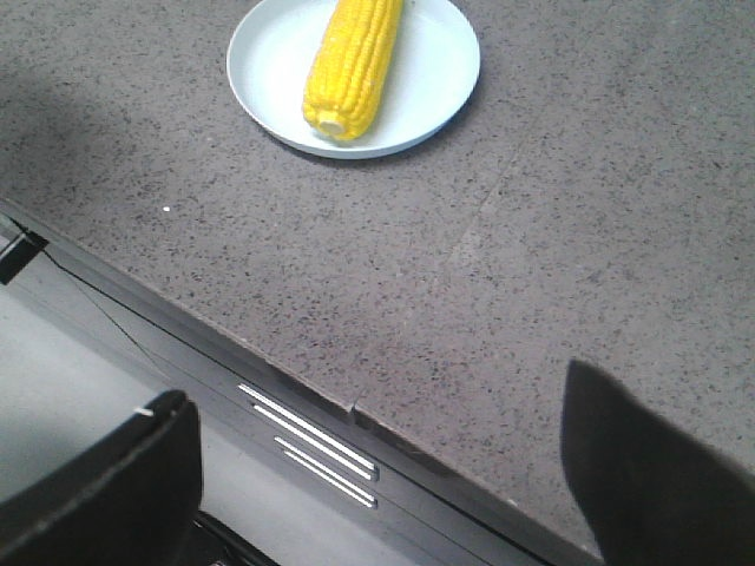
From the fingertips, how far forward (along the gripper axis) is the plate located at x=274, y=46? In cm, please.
38.6 centimeters
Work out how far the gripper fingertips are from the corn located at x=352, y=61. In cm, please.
31.5 centimeters
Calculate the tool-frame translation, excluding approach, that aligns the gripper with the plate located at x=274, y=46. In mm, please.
Left: 83 millimeters, then up: 74 millimeters
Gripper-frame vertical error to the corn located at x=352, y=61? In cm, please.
Up: 6.4 centimeters
